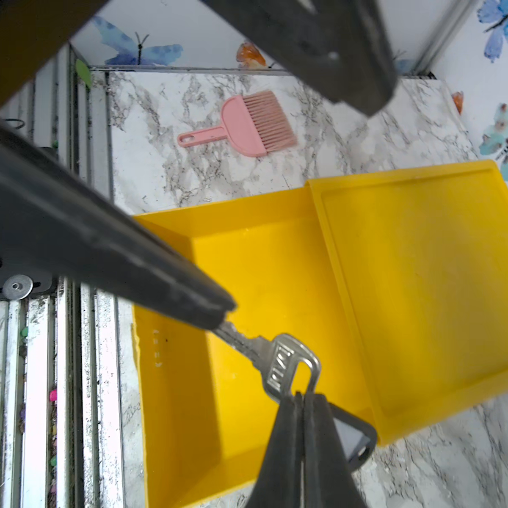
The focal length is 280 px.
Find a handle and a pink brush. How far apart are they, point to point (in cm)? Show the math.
Handle: pixel (193, 138), depth ≈ 47.3 cm
Pink brush: pixel (255, 125), depth ≈ 50.5 cm
Gap across the image ≈ 10.4 cm
Depth gap = 50.5 - 47.3 = 3.2 cm
Total distance = √(gap across the image² + depth gap²) = √(10.4² + 3.2²) = 10.9 cm
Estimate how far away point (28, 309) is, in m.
0.350
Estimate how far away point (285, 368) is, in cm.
11.0
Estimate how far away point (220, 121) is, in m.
0.491
